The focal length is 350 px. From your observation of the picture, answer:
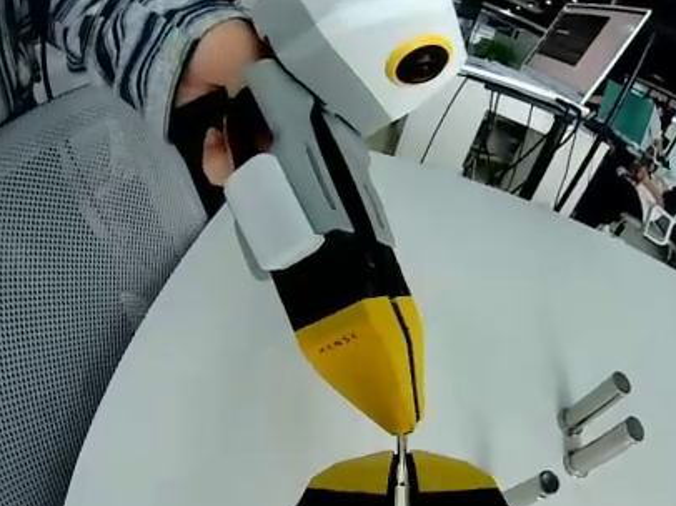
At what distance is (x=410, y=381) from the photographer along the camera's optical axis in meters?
0.101

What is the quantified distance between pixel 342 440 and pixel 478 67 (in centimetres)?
53.1

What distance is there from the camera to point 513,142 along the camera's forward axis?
2228mm

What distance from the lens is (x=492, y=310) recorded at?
0.957 ft

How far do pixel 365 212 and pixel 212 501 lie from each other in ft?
0.538

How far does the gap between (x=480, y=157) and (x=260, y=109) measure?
8.659 ft

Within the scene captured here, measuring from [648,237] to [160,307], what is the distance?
103.38 inches

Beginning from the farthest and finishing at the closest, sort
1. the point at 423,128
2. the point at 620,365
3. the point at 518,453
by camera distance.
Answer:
the point at 423,128, the point at 620,365, the point at 518,453

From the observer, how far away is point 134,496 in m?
0.133

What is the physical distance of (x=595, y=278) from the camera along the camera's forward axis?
37.5cm

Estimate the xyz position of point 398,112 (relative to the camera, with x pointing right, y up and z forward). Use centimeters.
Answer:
(2.6, 6.5, 15.2)

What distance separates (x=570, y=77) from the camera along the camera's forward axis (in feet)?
1.574

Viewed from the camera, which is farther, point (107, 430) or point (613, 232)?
point (613, 232)

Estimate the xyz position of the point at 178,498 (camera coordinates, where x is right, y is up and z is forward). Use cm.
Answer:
(-9.0, -12.4, 14.0)

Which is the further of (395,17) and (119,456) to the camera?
(119,456)

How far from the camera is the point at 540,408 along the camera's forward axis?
216mm

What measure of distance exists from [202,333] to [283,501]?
12.3 cm

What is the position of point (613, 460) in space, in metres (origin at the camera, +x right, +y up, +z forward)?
(0.217, -0.161, 0.180)

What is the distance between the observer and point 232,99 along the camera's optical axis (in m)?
0.110

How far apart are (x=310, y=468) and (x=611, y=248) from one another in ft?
1.881

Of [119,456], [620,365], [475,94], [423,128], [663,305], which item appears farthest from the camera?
[423,128]

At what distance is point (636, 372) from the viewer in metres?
0.258

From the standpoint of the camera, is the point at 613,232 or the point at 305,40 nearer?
the point at 305,40
